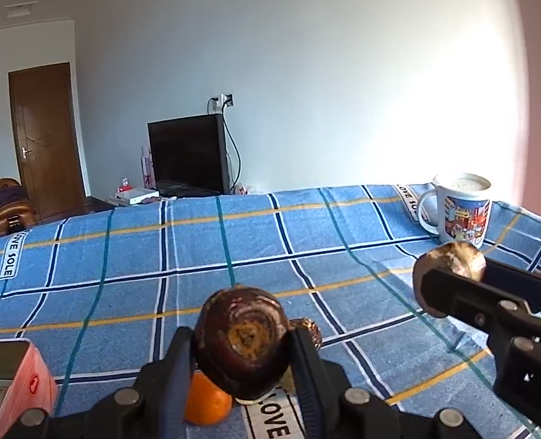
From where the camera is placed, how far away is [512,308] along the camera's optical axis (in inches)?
3.46

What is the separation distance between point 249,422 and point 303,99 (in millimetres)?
1434

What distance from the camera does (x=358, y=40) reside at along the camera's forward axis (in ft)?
3.787

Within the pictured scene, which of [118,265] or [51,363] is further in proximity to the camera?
[118,265]

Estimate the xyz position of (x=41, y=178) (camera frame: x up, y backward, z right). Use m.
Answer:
(0.629, -3.415, -2.984)

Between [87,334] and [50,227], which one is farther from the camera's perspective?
[50,227]

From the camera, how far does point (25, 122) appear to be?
3.103 meters

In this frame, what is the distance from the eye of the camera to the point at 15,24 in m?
2.534

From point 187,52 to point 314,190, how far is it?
182.6 centimetres

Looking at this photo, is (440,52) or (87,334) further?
(440,52)

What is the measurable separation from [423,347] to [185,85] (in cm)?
211.8

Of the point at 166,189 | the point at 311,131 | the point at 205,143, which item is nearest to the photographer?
the point at 311,131

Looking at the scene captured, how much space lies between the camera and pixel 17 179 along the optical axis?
3113mm

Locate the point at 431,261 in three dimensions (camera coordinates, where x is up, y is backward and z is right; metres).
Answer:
(-0.018, -0.137, 0.076)

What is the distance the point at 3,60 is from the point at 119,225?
433.6 centimetres

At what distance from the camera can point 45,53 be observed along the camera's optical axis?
303.7cm

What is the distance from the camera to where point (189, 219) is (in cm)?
42.2

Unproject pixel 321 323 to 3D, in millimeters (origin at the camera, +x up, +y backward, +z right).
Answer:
(-92, -275, 47)

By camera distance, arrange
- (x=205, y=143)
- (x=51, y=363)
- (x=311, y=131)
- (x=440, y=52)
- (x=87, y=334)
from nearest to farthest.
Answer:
(x=51, y=363)
(x=87, y=334)
(x=440, y=52)
(x=311, y=131)
(x=205, y=143)

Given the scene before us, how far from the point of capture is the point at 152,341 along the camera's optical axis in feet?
0.810

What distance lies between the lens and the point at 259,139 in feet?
5.468

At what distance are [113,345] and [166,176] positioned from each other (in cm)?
195.1

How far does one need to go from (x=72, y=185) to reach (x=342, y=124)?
12.807ft
